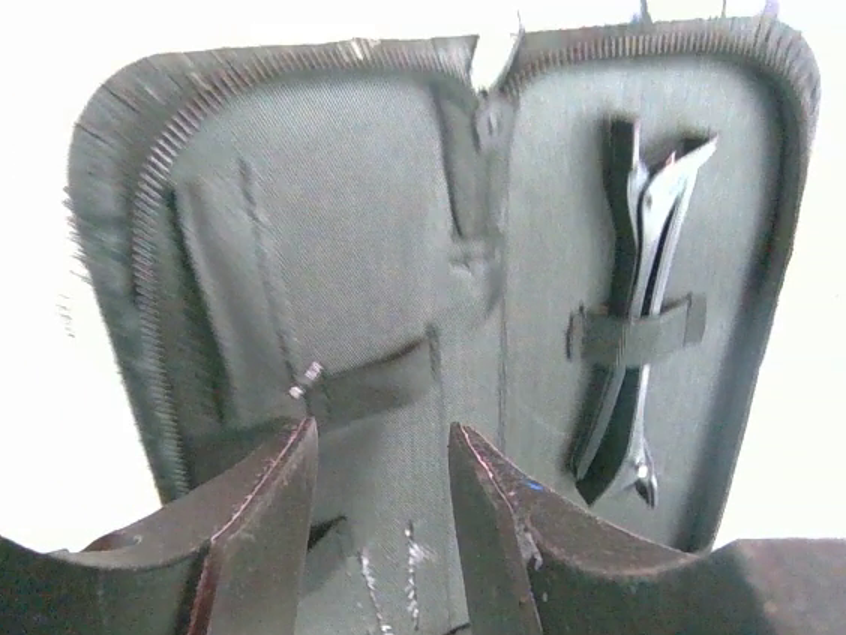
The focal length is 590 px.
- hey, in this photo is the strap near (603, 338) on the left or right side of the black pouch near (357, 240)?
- right
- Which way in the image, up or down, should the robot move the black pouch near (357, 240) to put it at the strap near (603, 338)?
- down
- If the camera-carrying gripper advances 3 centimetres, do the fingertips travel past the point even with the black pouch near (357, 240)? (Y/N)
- N
